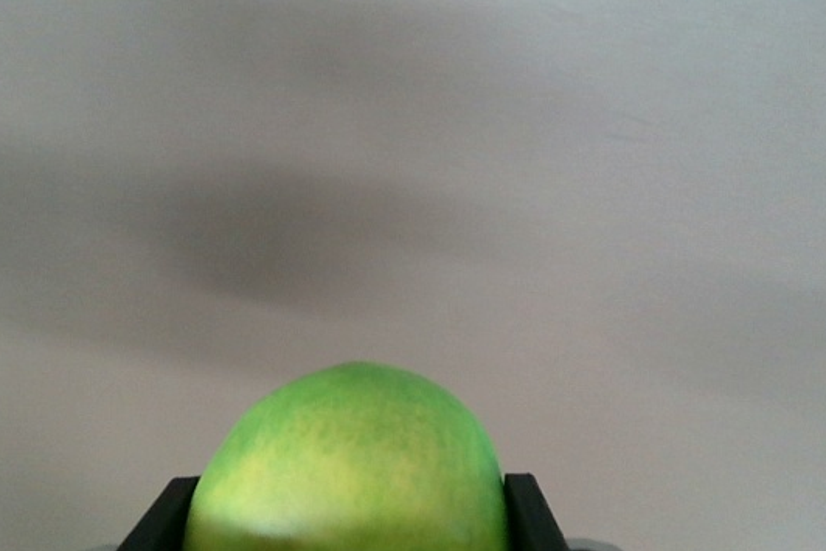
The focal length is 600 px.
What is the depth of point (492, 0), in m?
0.30
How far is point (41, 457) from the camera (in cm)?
49.3
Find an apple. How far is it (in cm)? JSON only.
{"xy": [347, 523], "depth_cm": 12.4}
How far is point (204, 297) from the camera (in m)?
0.40
